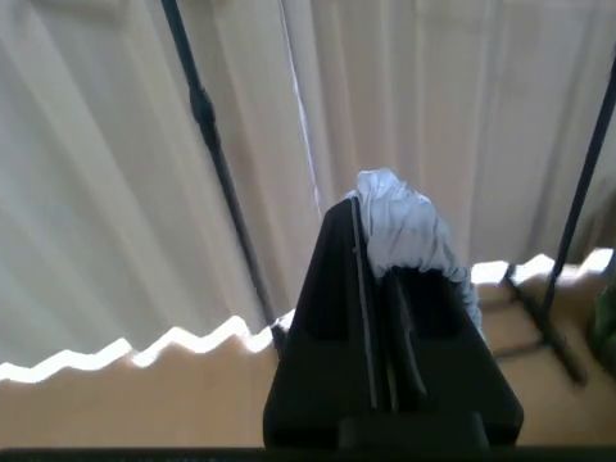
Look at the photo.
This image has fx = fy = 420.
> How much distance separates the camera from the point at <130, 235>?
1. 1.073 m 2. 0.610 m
1
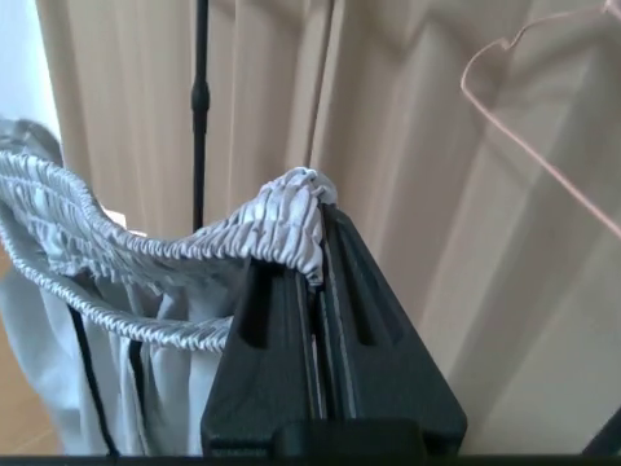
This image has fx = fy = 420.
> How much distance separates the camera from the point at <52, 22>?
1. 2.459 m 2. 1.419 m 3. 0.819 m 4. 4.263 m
2
